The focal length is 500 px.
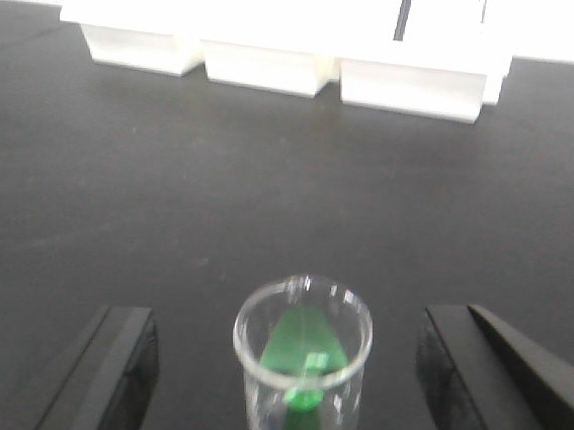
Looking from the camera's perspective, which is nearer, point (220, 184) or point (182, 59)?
point (220, 184)

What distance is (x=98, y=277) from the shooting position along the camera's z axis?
0.966 ft

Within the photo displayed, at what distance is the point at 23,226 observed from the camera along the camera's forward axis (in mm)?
337

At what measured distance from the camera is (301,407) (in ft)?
0.57

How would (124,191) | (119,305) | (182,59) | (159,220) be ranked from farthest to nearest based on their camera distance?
(182,59), (124,191), (159,220), (119,305)

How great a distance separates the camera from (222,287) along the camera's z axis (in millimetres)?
285

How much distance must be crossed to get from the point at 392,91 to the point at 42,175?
0.31 metres

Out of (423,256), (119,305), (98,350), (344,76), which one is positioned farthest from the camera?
(344,76)

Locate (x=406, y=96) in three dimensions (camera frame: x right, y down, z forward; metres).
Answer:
(0.110, -0.109, 0.460)

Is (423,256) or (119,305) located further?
(423,256)

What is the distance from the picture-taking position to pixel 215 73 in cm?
54.1

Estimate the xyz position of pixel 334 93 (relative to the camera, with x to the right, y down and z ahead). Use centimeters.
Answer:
(4.9, -12.5, 51.2)

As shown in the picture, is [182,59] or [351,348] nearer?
[351,348]

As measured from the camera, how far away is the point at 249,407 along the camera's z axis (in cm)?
19.3

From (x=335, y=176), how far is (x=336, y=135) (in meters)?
0.07

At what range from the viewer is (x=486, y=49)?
40.4 cm

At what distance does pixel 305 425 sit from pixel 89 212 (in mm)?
231

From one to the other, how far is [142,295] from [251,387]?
123mm

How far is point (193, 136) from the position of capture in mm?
441

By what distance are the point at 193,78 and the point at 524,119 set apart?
1.118ft

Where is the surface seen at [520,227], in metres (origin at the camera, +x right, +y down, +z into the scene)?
(0.152, 0.008, 0.327)

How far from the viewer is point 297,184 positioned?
37.3cm

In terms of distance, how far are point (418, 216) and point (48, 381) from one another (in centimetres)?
28.5
